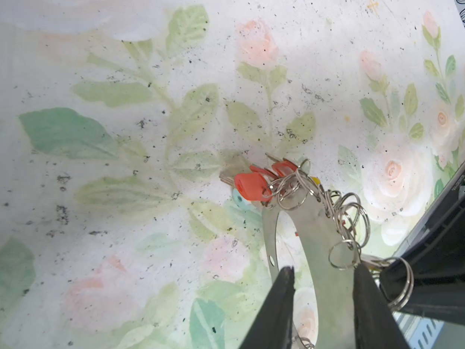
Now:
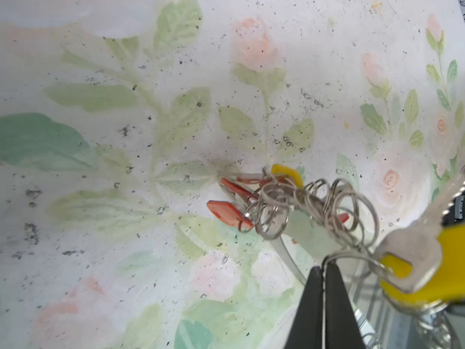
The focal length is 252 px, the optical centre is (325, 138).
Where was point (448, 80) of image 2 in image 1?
[447, 74]
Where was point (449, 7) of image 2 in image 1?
[445, 4]
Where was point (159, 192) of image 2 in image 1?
[173, 179]
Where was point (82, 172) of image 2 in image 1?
[105, 160]
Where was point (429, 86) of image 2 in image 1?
[427, 80]
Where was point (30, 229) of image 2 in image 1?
[61, 211]
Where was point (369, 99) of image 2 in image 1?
[368, 94]
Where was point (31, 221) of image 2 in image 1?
[62, 203]
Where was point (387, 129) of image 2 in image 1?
[387, 122]
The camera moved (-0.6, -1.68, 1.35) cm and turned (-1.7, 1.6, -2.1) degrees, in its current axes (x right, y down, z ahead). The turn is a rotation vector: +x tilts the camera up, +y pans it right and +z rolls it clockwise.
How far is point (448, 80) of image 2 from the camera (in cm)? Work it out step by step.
Same point in image 1: (447, 74)
Lens distortion: small, but non-square pixels can throw off triangulation
Depth by eye: about 44.2 cm
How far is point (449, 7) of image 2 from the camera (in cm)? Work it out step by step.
Same point in image 1: (445, 4)
Lens distortion: small, but non-square pixels can throw off triangulation
Depth by eye: about 47.6 cm
